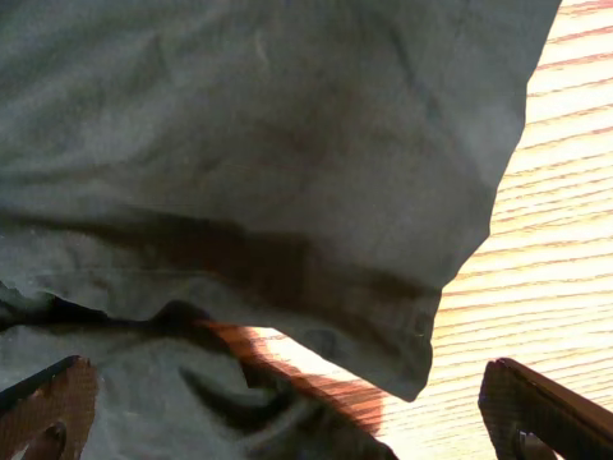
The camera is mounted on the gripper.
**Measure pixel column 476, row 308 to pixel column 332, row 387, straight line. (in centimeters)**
8

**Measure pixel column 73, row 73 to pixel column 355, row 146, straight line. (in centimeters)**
11

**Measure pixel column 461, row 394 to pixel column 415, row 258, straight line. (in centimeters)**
9

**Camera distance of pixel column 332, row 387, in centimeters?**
21

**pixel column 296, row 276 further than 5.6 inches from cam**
yes

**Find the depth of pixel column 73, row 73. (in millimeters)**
149

